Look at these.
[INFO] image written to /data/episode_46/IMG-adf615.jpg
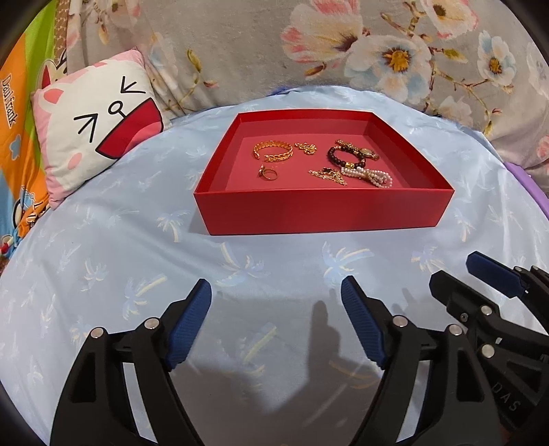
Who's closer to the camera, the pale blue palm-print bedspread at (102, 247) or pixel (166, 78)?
The pale blue palm-print bedspread at (102, 247)
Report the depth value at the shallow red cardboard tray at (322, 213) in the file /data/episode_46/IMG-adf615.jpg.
Roughly 172 millimeters
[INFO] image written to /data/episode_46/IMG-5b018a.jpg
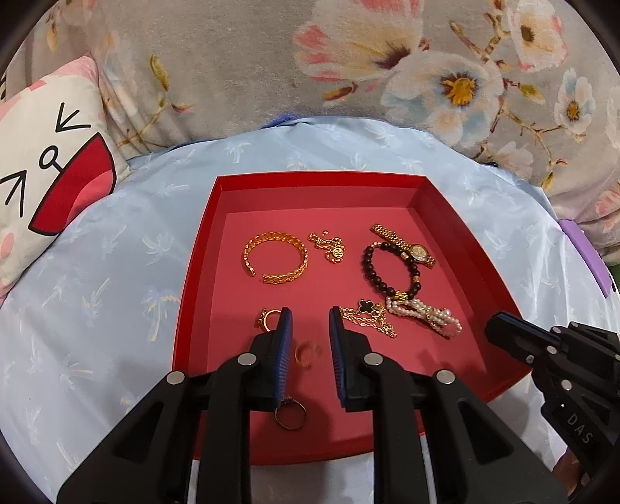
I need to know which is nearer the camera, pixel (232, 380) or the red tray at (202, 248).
Pixel (232, 380)
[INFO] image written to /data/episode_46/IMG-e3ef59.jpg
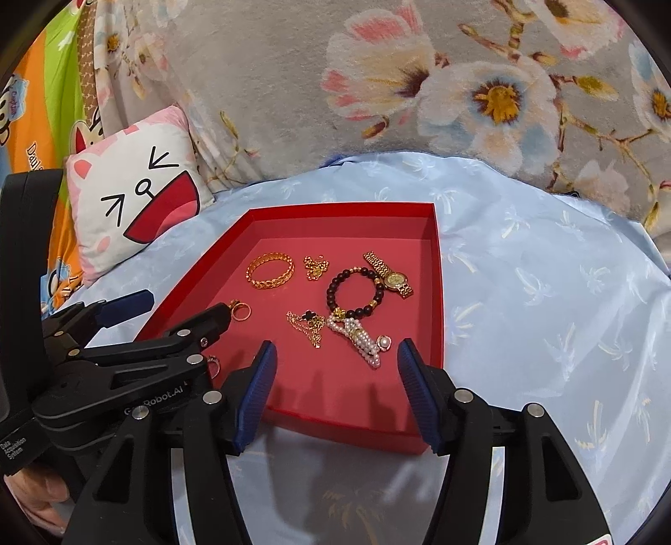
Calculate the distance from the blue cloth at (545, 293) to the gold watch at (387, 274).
Roughly 168 millimeters
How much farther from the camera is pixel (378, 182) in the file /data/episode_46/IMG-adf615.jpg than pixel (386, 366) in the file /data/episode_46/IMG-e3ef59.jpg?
47 millimeters
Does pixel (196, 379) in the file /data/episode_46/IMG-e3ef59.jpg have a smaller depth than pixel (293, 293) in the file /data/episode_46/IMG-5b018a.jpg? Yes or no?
Yes
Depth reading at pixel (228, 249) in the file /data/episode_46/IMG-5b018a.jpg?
Roughly 223 millimeters
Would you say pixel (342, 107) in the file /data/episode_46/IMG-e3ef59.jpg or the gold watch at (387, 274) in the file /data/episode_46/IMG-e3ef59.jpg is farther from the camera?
Pixel (342, 107) in the file /data/episode_46/IMG-e3ef59.jpg
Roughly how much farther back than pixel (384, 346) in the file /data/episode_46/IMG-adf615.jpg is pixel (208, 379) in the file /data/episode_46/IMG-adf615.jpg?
Roughly 42 millimeters
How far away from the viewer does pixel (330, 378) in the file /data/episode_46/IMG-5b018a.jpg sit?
Roughly 149 millimeters
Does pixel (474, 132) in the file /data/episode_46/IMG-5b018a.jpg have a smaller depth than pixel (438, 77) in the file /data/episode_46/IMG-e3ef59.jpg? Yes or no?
No
